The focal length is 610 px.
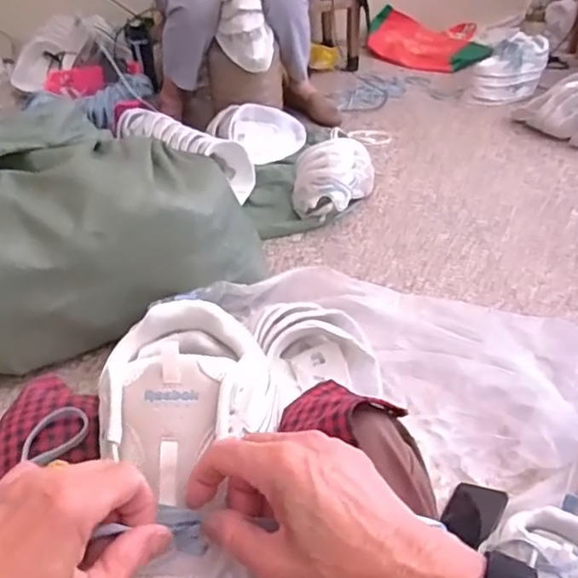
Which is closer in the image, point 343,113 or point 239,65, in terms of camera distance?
point 239,65

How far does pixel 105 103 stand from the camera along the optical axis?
1728 mm

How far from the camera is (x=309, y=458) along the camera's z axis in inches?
12.41

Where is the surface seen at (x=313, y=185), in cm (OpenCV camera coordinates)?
(5.4, -23.0, 135.6)

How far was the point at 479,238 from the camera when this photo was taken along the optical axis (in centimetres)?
133.9

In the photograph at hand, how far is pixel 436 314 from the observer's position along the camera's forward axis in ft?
3.80

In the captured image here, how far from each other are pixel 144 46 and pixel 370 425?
5.992 ft

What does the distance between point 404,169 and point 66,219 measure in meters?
0.92

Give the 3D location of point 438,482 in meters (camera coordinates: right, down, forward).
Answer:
(0.211, 0.273, 0.860)

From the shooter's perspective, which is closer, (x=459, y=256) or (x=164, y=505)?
(x=164, y=505)

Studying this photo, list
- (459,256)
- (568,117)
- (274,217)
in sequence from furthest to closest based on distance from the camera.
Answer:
(568,117) > (274,217) > (459,256)

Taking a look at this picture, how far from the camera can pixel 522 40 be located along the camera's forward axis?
1806 millimetres

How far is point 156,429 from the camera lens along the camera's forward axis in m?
0.37

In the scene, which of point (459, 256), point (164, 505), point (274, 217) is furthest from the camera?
point (274, 217)

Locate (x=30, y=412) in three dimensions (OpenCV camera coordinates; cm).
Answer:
(-18.6, 8.8, 43.8)

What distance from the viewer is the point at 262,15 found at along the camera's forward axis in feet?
4.93

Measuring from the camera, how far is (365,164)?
4.757 feet

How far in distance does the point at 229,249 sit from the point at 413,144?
81.5 centimetres

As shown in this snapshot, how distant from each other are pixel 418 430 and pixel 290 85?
1.22m

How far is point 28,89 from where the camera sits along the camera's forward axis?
206.1 centimetres

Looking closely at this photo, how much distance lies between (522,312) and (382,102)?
993mm

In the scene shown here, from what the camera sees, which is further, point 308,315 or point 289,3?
point 289,3

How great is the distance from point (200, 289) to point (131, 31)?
49.37 inches
